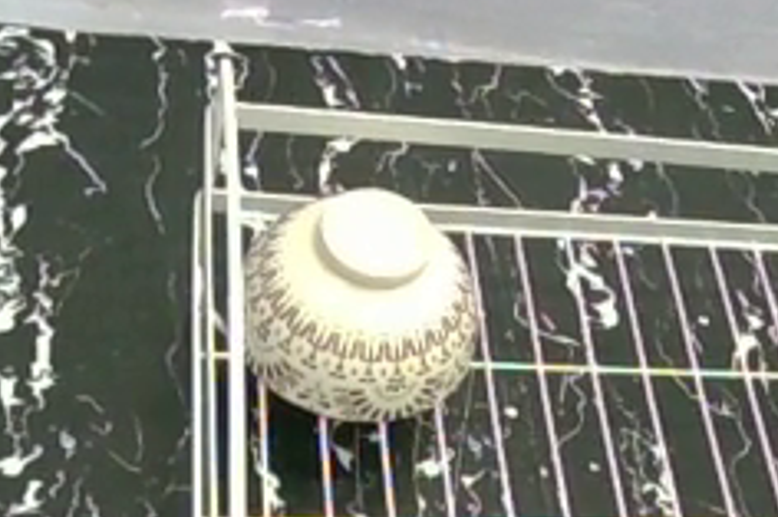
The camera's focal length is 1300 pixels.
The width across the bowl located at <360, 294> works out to 3.9 in.
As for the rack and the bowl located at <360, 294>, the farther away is the rack.
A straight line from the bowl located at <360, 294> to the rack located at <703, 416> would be 8.6 in long.
